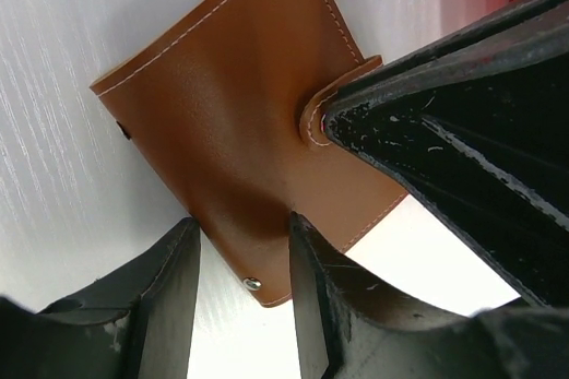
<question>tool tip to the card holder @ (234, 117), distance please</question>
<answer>About 3.9 cm from the card holder @ (234, 117).</answer>
